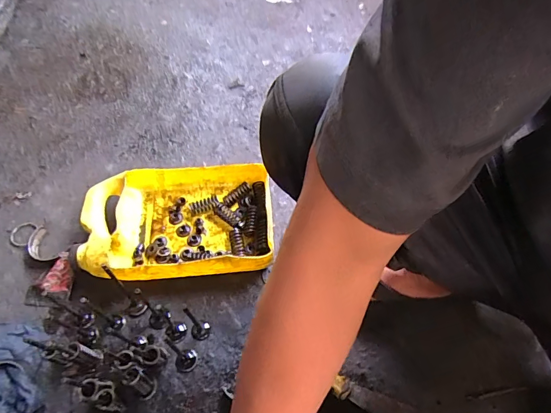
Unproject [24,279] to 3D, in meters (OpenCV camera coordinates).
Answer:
(-0.382, 0.111, 0.600)

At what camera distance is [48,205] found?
668 mm

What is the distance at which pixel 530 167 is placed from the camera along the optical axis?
21.0 centimetres

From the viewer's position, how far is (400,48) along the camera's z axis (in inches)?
6.41

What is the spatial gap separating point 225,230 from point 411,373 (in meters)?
0.356

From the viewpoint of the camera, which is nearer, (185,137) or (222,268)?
(222,268)

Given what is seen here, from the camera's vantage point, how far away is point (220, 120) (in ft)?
2.526

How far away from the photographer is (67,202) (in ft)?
2.198

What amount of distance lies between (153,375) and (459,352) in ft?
1.433

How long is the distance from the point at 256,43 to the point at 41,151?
0.511 meters

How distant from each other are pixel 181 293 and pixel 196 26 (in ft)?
2.184

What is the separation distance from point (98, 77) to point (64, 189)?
0.288 metres

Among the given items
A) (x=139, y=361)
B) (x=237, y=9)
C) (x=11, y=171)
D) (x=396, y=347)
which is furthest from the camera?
(x=237, y=9)

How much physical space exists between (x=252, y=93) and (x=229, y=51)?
14.0 cm

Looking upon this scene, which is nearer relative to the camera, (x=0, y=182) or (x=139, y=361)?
(x=139, y=361)

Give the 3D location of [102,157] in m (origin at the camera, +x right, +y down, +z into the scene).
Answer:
(-0.322, -0.091, 0.724)

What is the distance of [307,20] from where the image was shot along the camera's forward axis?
96.9 cm

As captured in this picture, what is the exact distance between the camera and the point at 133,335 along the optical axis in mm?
561

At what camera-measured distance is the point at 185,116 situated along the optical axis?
0.775 meters

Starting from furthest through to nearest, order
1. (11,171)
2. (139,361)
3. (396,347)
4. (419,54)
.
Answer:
(11,171), (396,347), (139,361), (419,54)

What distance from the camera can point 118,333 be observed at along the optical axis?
0.561 metres

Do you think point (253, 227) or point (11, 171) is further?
point (11, 171)

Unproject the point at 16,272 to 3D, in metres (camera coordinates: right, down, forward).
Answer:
(-0.399, 0.103, 0.609)
